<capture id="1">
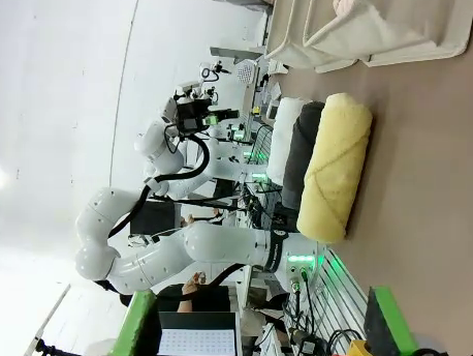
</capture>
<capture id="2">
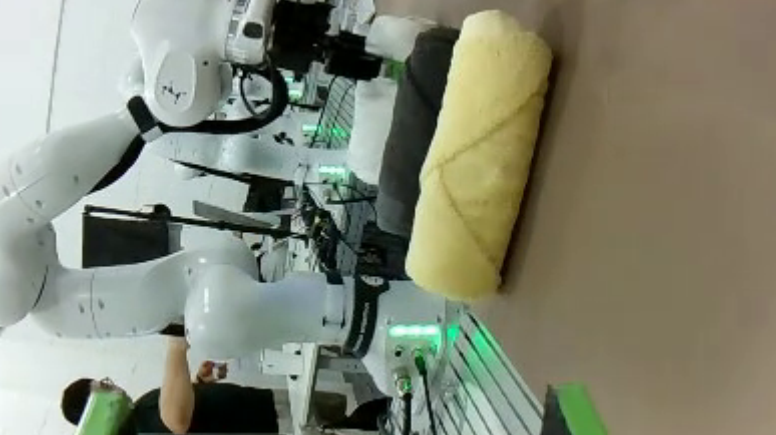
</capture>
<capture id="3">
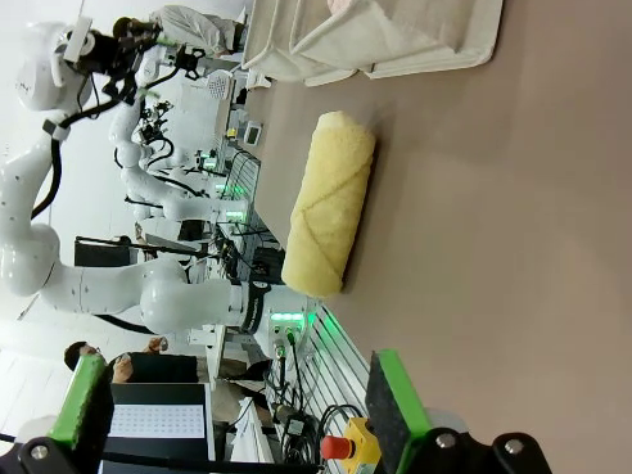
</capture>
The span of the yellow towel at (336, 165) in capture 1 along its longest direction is 22.4 centimetres.
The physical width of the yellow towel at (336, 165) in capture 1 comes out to 8.1 centimetres.
